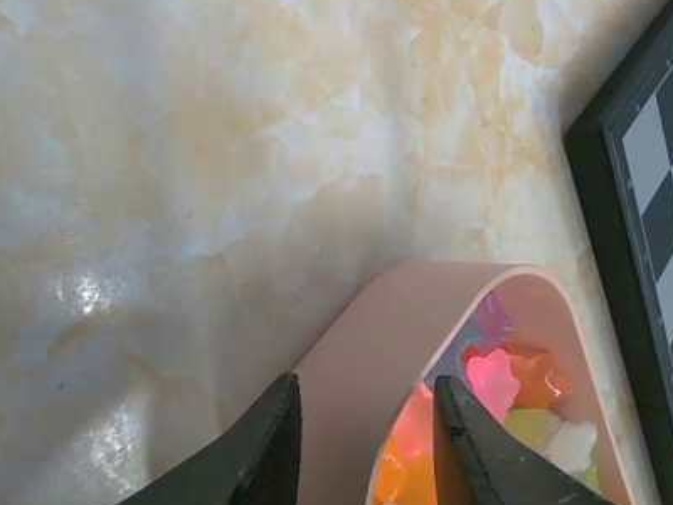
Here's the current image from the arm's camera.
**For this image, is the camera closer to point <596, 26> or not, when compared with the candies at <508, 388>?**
No

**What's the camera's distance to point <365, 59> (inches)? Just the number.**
7.9

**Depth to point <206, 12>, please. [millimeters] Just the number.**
164

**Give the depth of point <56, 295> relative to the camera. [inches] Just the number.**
5.6

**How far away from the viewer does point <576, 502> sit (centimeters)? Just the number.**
8.1

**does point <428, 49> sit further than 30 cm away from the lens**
No

